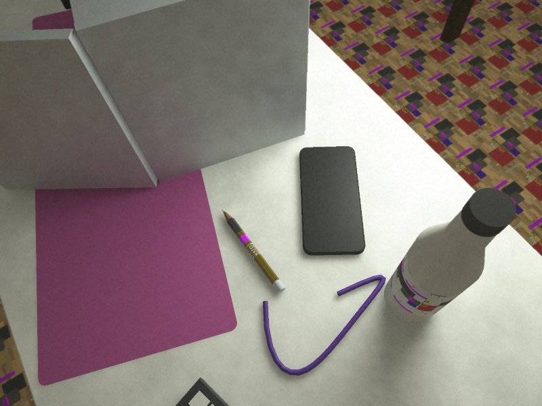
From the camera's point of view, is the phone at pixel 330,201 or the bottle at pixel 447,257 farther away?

the phone

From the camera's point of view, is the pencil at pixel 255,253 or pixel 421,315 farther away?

the pencil at pixel 255,253

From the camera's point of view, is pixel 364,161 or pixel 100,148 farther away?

pixel 364,161

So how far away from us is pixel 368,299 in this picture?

0.487 m

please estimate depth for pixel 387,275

0.505 m

